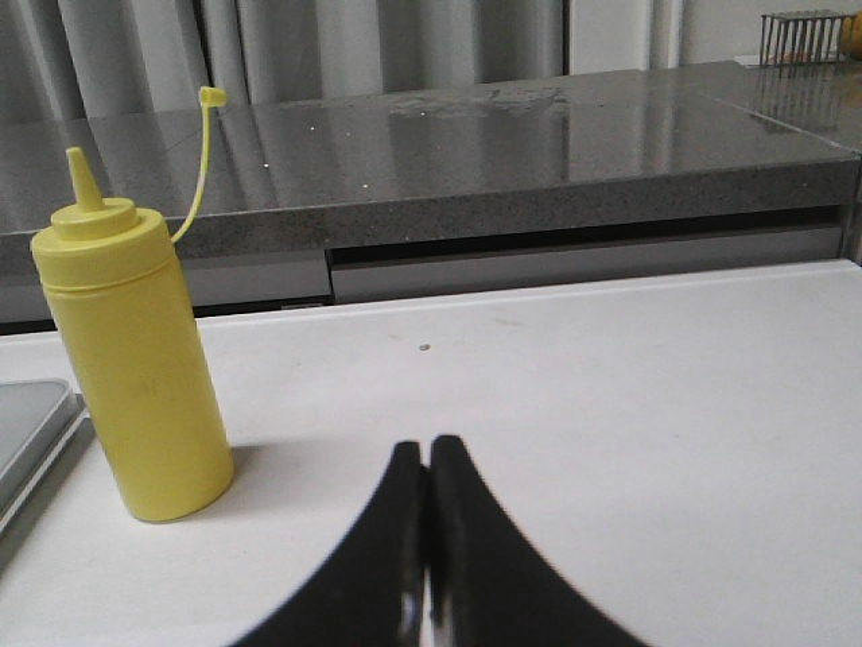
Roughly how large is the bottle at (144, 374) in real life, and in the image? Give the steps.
Physical size: about 19.9 cm
Endpoints: (69, 150), (190, 512)
Size in pixels = sqrt((190 - 69)^2 + (512 - 150)^2) = 382 px
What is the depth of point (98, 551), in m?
0.36
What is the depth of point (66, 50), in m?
1.11
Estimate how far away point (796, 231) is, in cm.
59.4
